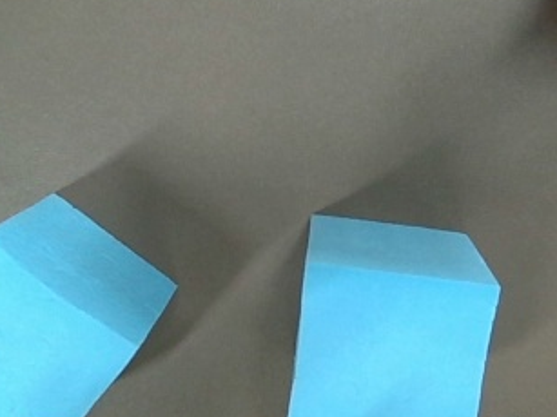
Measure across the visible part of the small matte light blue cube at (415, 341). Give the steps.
True size ≈ 5.8 cm
Edges: (300, 327), (487, 350)
Apparent size = √((487 - 300)² + (350 - 327)²) = 188 px
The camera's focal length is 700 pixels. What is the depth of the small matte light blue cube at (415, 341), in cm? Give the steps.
Depth = focal length × true size / apparent size = 700 × 5.8 / 188 = 21.6 cm
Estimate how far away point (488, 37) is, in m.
0.25
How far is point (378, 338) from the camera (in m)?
0.21
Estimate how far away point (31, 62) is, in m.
0.26
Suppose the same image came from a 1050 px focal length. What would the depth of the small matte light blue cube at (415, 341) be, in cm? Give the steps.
Depth = focal length × true size / apparent size = 1050 × 5.8 / 188 = 32.4 cm
